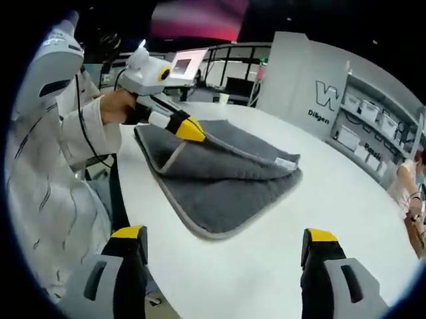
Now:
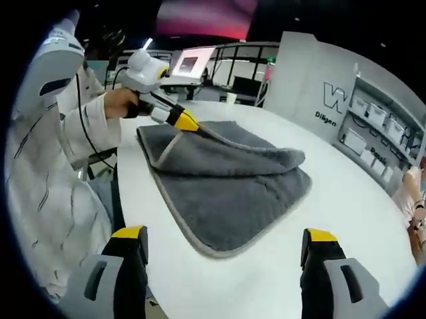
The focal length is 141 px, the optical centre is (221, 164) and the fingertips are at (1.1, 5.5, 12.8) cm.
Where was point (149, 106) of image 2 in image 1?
[148, 110]
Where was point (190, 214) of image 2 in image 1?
[195, 214]
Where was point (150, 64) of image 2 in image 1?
[150, 63]
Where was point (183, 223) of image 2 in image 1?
[187, 220]
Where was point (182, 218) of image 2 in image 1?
[186, 216]
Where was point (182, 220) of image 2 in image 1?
[186, 217]
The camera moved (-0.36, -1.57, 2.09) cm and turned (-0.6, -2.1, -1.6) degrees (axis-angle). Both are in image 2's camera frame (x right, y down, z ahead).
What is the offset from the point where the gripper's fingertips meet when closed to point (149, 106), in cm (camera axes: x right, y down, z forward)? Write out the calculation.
Same point in image 1: (148, 110)
Lens distortion: too large to triangulate
Depth by eye ≈ 21.6 cm
Right of the camera ≈ -13.0 cm
Down from the camera ≈ -10.6 cm
Offset = (right, down, depth) - fingertips = (-13.0, -10.6, 21.6) - (1.1, 5.5, 12.8) = (-14.1, -16.1, 8.8) cm
Is that point where the fingertips would close? no
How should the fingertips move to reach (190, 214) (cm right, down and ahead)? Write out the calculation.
Same point in image 1: (195, 214)
Lens distortion: too large to triangulate
Depth by eye ≈ 16.4 cm
Right of the camera ≈ -3.8 cm
Down from the camera ≈ 6.2 cm
Offset = (right, down, depth) - fingertips = (-3.8, 6.2, 16.4) - (1.1, 5.5, 12.8) = (-4.9, 0.7, 3.6) cm
Is that point where the fingertips would close? no
